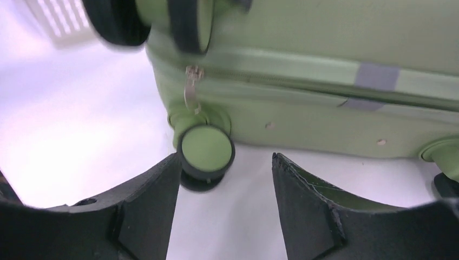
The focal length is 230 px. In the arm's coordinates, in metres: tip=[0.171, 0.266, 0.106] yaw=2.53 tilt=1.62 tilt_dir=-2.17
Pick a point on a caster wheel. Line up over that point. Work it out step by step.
Caster wheel: at (206, 151)
Where the gripper would land: (215, 218)
Gap right in the picture ≈ -0.013 m
Gap up in the picture ≈ 0.045 m
Picture right, in the arm's axes = (cos(yaw), sin(yaw)) = (cos(2.53), sin(2.53)) = (-0.819, 0.574)
Picture up, in the arm's axes = (-sin(yaw), cos(yaw)) = (-0.574, -0.819)
Move = gap right × picture right + gap up × picture up = -0.013 × (-0.819, 0.574) + 0.045 × (-0.574, -0.819) = (-0.015, -0.044) m
New position = tip + move = (0.171, 0.266) + (-0.015, -0.044) = (0.156, 0.222) m
Length of the move = √((-0.015)² + (-0.044)²) = 0.046 m
Lined up before moving (within 0.02 m)? 0.046 ≥ 0.02, so no
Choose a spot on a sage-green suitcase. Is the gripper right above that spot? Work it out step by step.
Sage-green suitcase: at (319, 75)
Where the gripper would land: (215, 218)
Gap right in the picture ≈ 0.068 m
Gap up in the picture ≈ 0.062 m
Picture right, in the arm's axes = (cos(yaw), sin(yaw)) = (cos(2.53), sin(2.53)) = (-0.819, 0.574)
Picture up, in the arm's axes = (-sin(yaw), cos(yaw)) = (-0.574, -0.819)
Move = gap right × picture right + gap up × picture up = 0.068 × (-0.819, 0.574) + 0.062 × (-0.574, -0.819) = (-0.091, -0.012) m
New position = tip + move = (0.171, 0.266) + (-0.091, -0.012) = (0.080, 0.254) m
Length of the move = √((-0.091)² + (-0.012)²) = 0.092 m
Lined up (within 0.02 m)? 0.092 ≥ 0.02, so no
